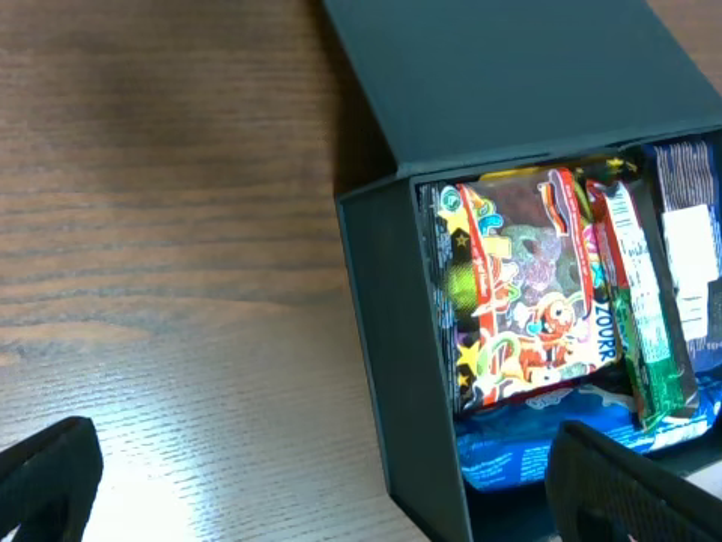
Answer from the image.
Would turning the camera right swing it away from or toward the blue snack packet located at (504, 435)?
Toward
If x were measured leftward from the right edge, which of the lid and the image centre would have the higher x, the centre or the object?
The centre
To centre the lid in the shot, which way should the camera pan, right or left?
Right
